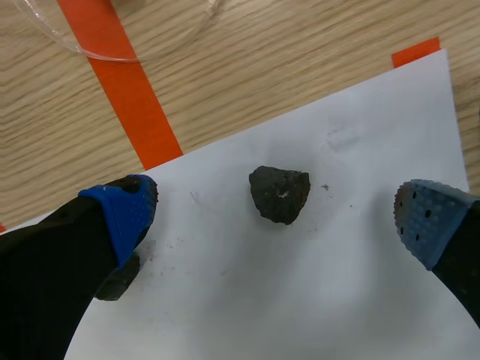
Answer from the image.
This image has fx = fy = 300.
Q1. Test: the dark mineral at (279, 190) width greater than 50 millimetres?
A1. no

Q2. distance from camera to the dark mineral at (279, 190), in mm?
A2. 125 millimetres

